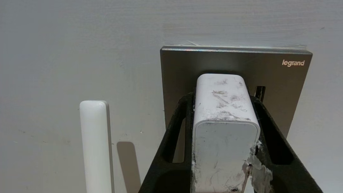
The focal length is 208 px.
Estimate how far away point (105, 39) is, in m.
0.120
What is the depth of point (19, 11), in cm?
11.2
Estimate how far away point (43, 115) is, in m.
0.144
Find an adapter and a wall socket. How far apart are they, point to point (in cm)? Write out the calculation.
Adapter: pixel (224, 133), depth ≈ 9.0 cm
Wall socket: pixel (220, 64), depth ≈ 11.7 cm
Difference across the image ≈ 3.6 cm
Depth difference = 11.7 - 9.0 = 2.7 cm
Distance = √(difference across the image² + depth difference²) = √(3.6² + 2.7²) = 4.5 cm
